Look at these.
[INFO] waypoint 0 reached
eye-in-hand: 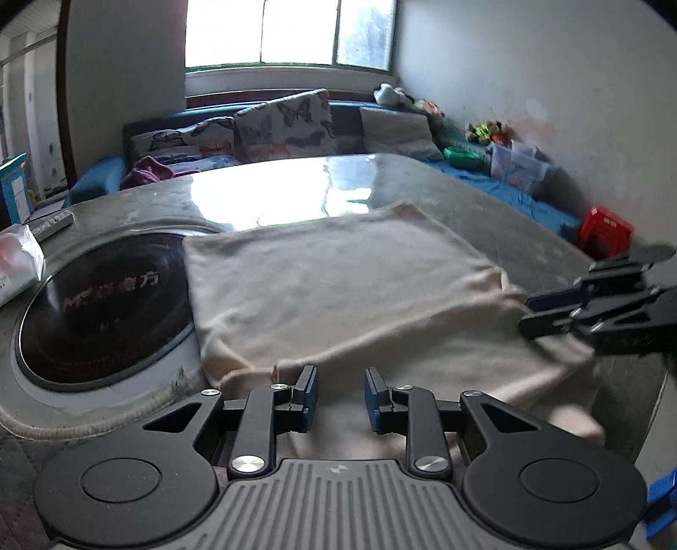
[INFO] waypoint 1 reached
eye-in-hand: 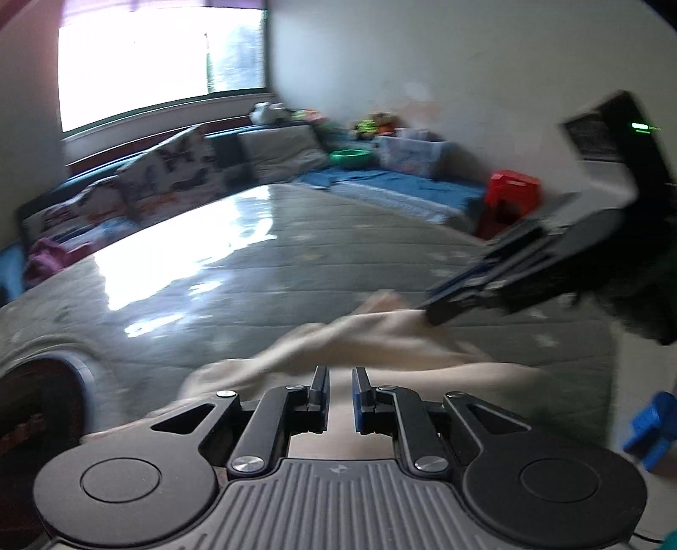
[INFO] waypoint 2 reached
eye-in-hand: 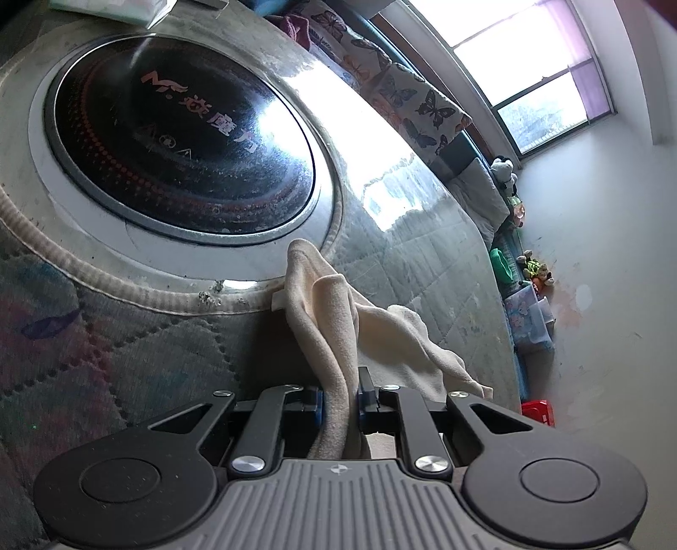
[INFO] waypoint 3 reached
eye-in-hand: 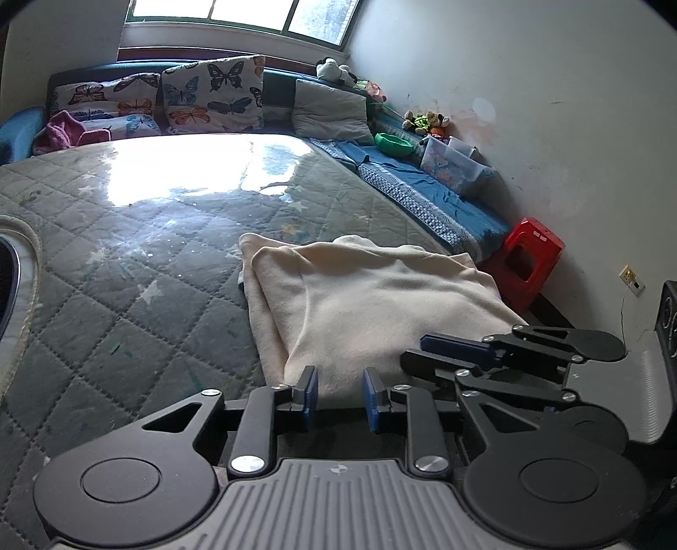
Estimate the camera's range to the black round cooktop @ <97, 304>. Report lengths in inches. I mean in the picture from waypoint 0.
8.6 in
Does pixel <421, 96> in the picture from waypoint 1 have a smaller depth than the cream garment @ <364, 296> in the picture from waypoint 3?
no
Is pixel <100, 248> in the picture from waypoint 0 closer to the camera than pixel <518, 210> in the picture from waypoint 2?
yes
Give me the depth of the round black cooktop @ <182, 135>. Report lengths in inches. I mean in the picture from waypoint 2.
6.5 in
